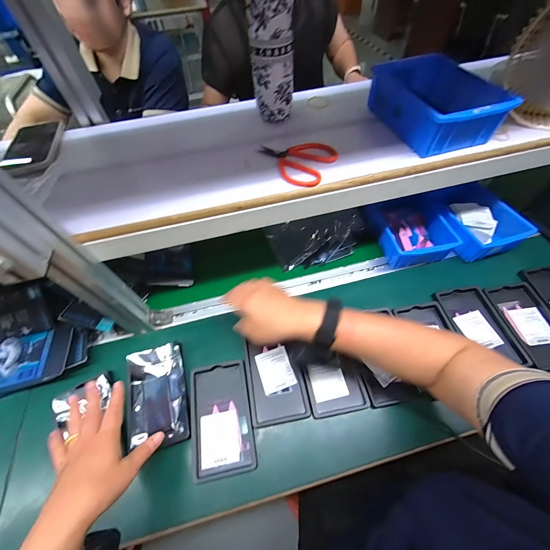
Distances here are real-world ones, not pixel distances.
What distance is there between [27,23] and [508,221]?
0.920m

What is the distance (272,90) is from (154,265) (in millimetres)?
393

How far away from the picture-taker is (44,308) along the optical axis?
490mm

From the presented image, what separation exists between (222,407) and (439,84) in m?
0.654

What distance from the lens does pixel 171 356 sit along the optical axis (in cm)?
46.2

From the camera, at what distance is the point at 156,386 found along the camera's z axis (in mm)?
446

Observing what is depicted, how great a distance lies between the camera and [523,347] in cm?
44.7

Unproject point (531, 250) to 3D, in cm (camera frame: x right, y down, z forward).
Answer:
(60.5, -5.7, 60.6)

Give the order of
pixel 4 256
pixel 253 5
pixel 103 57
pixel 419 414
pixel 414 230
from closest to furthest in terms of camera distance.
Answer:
pixel 4 256 < pixel 253 5 < pixel 419 414 < pixel 414 230 < pixel 103 57

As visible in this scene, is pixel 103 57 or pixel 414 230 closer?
pixel 414 230

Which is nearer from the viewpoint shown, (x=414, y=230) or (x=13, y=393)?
(x=13, y=393)

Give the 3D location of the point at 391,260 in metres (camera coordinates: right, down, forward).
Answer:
(0.255, -0.031, 0.563)

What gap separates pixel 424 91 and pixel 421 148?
0.159 meters

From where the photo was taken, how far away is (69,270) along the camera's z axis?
1.076ft

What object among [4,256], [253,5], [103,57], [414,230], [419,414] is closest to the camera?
[4,256]

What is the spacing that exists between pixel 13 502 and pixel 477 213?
0.960 meters

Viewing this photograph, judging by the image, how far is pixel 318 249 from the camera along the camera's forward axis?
1.860 ft

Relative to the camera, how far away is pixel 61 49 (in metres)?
0.415

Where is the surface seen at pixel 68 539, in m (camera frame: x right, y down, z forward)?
(-0.190, 0.244, 0.238)

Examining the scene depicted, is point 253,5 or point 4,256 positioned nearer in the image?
point 4,256

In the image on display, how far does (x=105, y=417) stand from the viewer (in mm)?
331

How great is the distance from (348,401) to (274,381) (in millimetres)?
124

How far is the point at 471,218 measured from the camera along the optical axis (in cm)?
56.0
